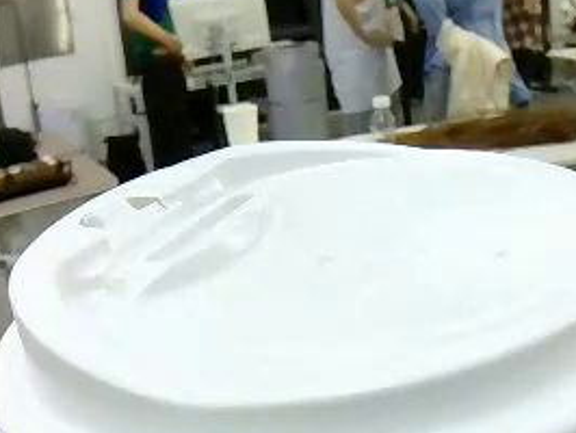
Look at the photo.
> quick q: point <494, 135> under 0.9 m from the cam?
no
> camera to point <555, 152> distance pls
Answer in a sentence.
It's 1.99 m away.
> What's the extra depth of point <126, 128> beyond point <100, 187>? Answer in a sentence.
The gap is 3.88 m.
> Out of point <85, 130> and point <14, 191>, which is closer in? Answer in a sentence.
Point <14, 191> is nearer.
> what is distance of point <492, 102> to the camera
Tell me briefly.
2.75 m.
